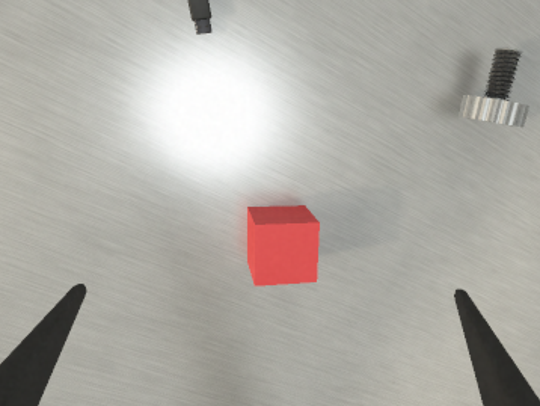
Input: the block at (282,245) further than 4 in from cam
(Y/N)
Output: Y
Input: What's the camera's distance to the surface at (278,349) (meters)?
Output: 0.314
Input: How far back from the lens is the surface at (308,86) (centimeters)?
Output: 27.1
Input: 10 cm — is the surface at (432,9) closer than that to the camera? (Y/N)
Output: N
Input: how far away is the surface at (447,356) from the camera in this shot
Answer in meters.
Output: 0.339
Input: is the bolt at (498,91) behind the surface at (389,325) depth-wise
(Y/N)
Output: N
